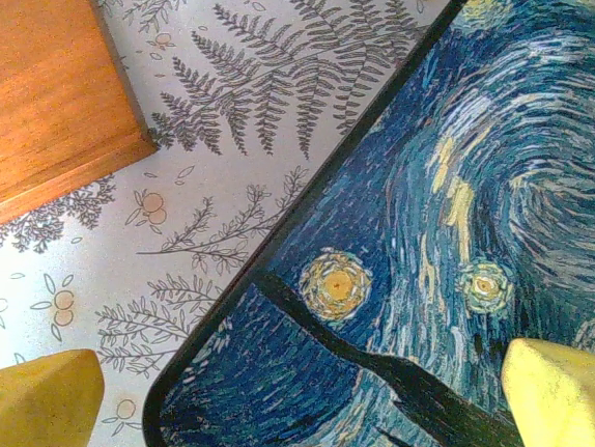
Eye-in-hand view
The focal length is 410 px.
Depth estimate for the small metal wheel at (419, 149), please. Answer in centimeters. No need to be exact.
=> Small metal wheel not visible
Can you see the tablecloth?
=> Yes
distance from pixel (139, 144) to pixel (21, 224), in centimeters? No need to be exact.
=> 8
